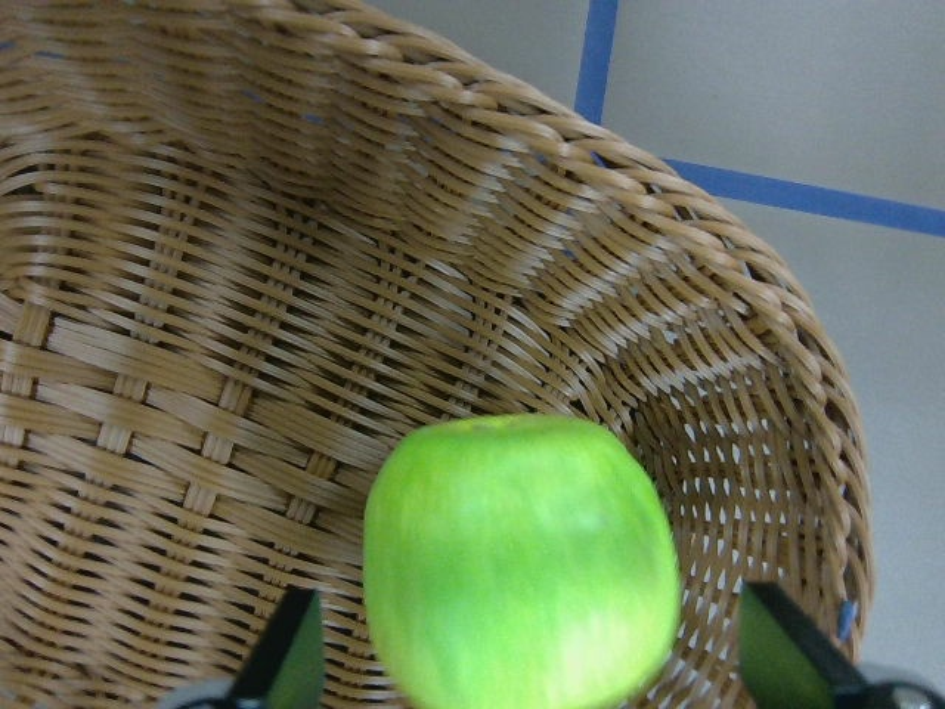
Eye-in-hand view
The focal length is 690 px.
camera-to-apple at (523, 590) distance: 15.7cm
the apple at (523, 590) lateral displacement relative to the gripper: Left: 0.1cm
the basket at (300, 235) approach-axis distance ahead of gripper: 6.2cm
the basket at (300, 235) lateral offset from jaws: Left: 6.7cm
